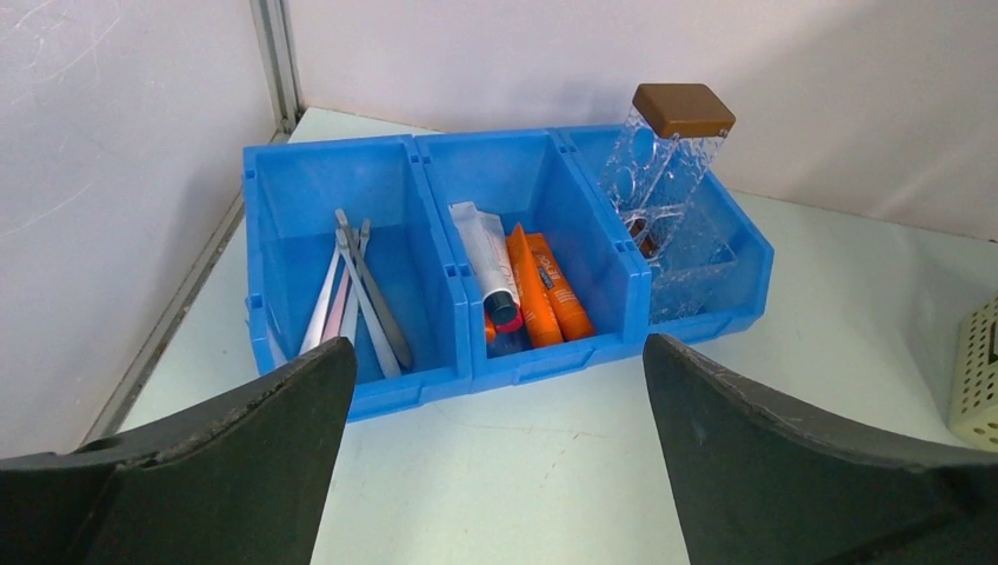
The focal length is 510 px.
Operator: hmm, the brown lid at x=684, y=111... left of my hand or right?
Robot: right
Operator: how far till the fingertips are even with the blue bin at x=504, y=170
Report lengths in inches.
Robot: 14.6 inches
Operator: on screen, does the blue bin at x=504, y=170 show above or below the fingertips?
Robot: above
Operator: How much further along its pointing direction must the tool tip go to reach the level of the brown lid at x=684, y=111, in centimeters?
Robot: 32.1 centimeters
